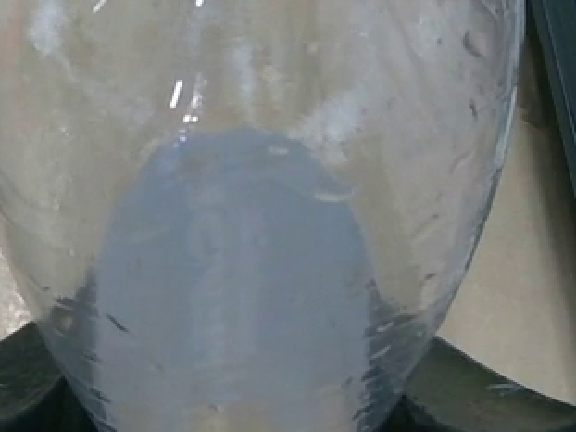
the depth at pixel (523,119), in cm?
24.8
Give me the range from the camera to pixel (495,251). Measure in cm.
24.9
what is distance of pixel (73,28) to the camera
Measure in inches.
9.2
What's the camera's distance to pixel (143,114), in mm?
237
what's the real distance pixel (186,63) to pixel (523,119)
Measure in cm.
11.4
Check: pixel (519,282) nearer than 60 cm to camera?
yes
